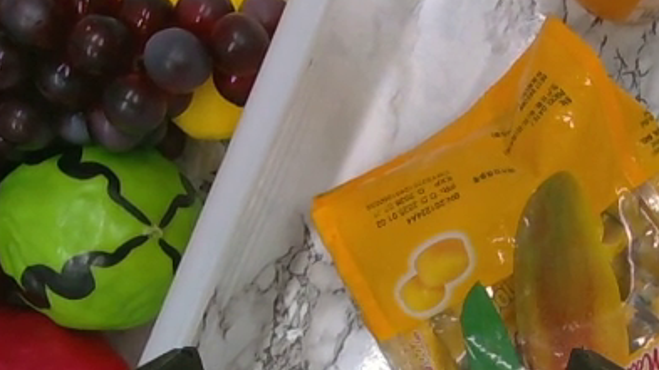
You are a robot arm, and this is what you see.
Seen from the camera, the offset of the green fruit @ x=93, y=223 from the yellow snack bag @ x=540, y=231 is 162 millimeters left, 4 millimeters up and 9 millimeters forward.
Compared with the white basket @ x=223, y=243, the green fruit @ x=93, y=223 sits to the left in the photo.
